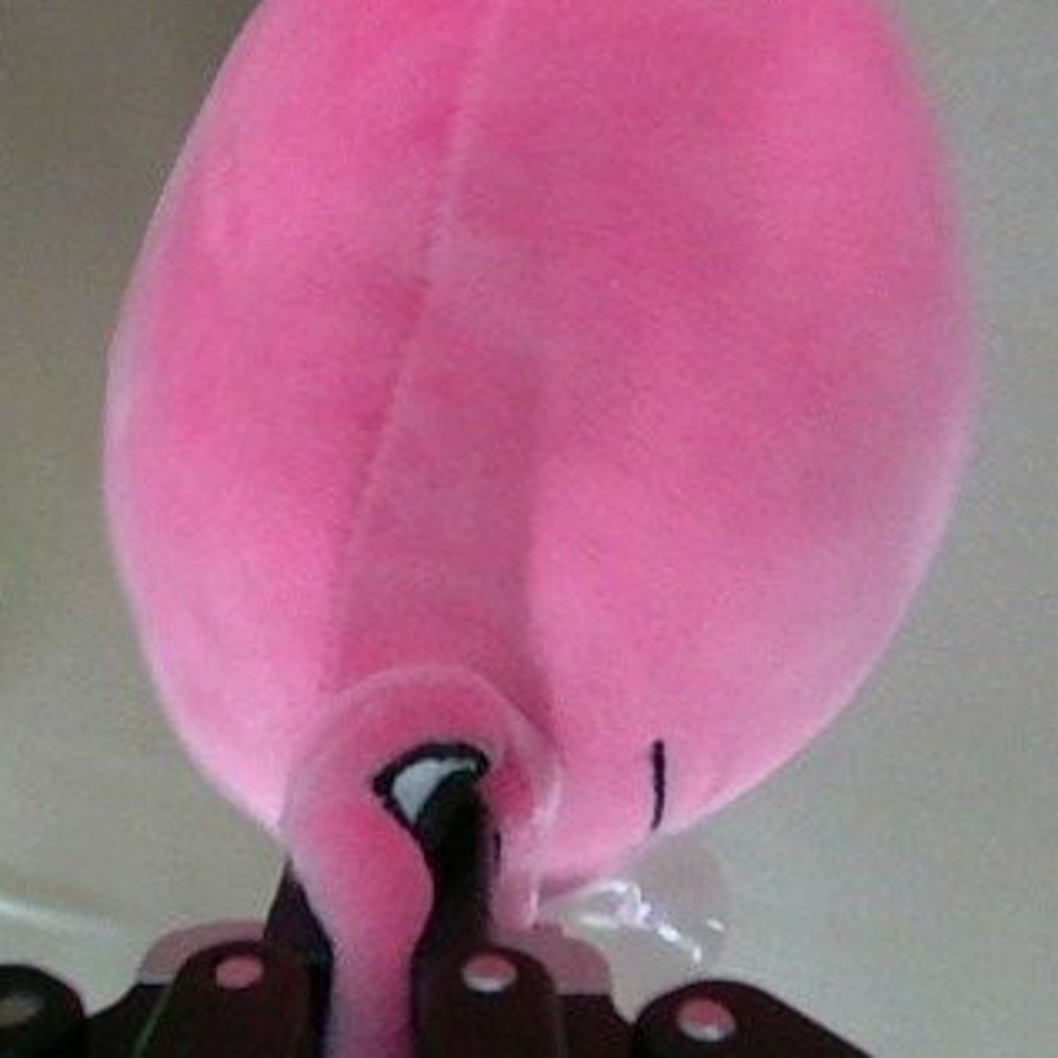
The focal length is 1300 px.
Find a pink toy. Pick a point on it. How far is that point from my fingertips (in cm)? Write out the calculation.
Where the fingertips would meet: pixel (395, 934), depth ≈ 16.4 cm
Pink toy: pixel (539, 428), depth ≈ 17.2 cm
Forward = object depth - fingertip depth = 17.2 - 16.4 = 0.8 cm
Right of the fingertips ≈ 1.9 cm
Down from the fingertips ≈ -6.4 cm
Distance = √(forward² + right² + down²) = √(0.8² + 1.9² + (-6.4)²) = 6.7 cm
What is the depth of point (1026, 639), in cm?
57.4
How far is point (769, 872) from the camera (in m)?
0.73
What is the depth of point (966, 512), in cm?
54.0
